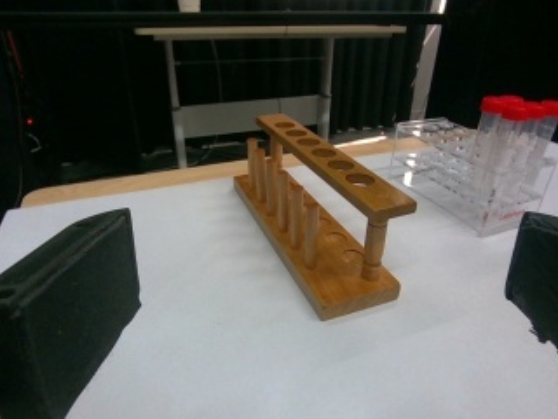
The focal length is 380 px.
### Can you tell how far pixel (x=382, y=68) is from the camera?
249.4cm.

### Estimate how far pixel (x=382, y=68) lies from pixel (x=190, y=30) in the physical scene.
approx 166.8cm

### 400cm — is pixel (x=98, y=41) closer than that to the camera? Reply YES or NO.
YES.

